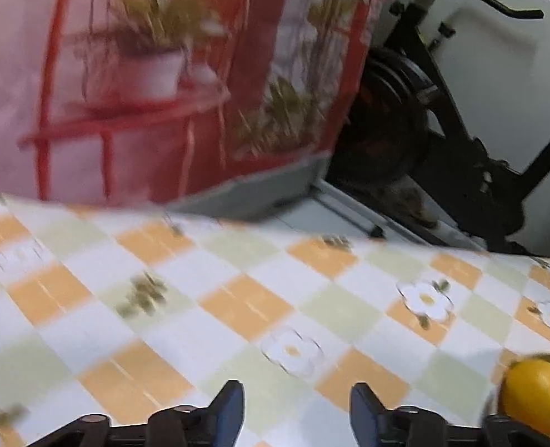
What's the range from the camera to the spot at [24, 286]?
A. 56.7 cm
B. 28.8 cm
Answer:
B. 28.8 cm
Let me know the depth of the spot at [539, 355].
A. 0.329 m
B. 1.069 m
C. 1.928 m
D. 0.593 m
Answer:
A. 0.329 m
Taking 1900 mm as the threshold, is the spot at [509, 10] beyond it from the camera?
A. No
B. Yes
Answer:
A. No
